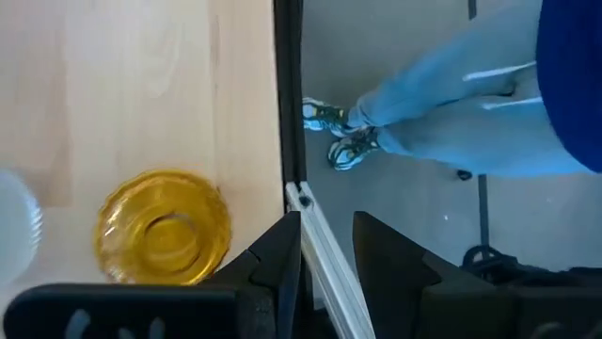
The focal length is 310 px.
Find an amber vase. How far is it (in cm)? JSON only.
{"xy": [166, 227], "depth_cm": 13.6}
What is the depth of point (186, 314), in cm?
3.5
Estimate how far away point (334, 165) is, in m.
1.255
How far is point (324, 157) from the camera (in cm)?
125.6
